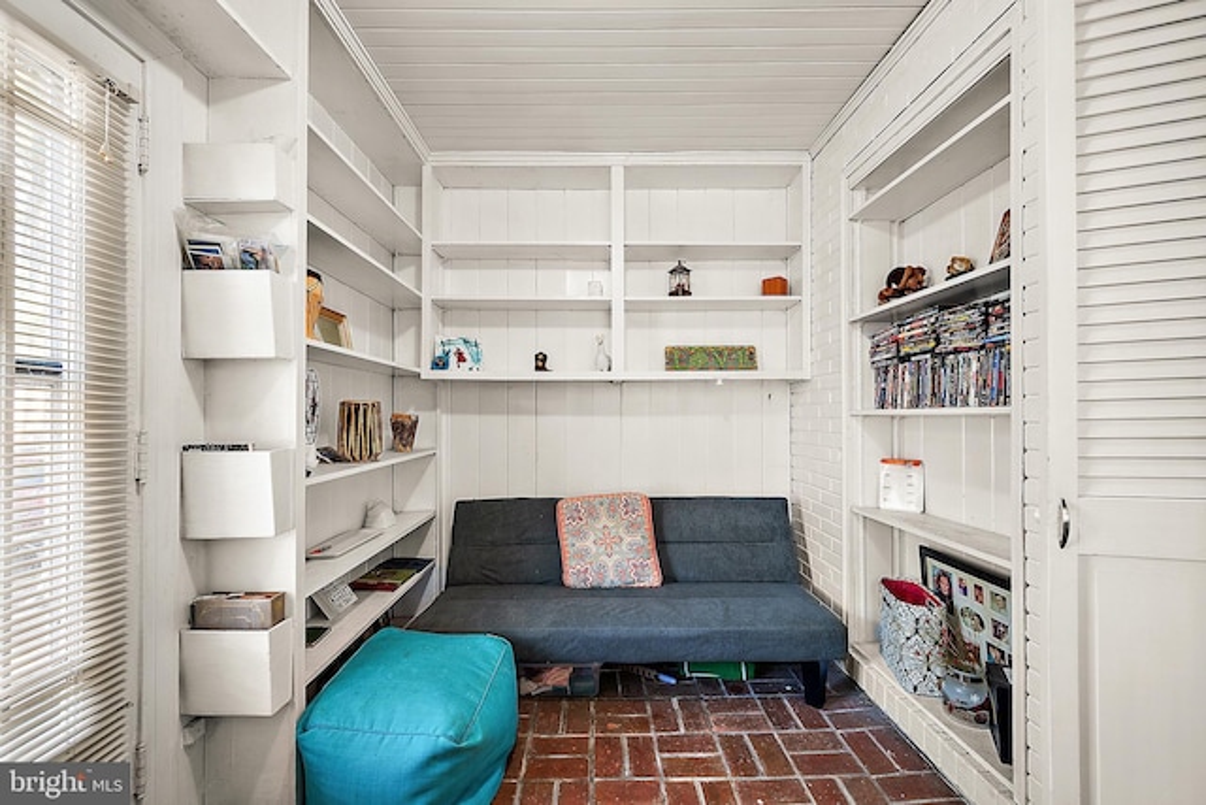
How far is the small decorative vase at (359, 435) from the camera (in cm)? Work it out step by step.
Opposite edges: (359, 400), (359, 462)
True size ~ 24.7 cm
Apparent size = 462 - 400 = 62 px
Focal length ~ 530 px
Distance = focal length * true size / apparent size = 530 * 24.7 / 62 = 211.1 cm
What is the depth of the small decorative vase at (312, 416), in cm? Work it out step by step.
Opposite edges: (312, 368), (312, 474)
True size ~ 33.9 cm
Apparent size = 474 - 368 = 106 px
Distance = focal length * true size / apparent size = 530 * 33.9 / 106 = 169.5 cm
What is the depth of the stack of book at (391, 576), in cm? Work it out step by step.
Opposite edges: (350, 585), (433, 561)
True size ~ 40.5 cm
Apparent size = sqrt((433 - 350)**2 + (585 - 561)**2) = 86 px
Distance = focal length * true size / apparent size = 530 * 40.5 / 86 = 249.6 cm
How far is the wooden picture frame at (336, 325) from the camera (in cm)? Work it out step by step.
Opposite edges: (322, 306), (351, 348)
True size ~ 20.2 cm
Apparent size = sqrt((351 - 322)**2 + (348 - 306)**2) = 51 px
Distance = focal length * true size / apparent size = 530 * 20.2 / 51 = 209.9 cm
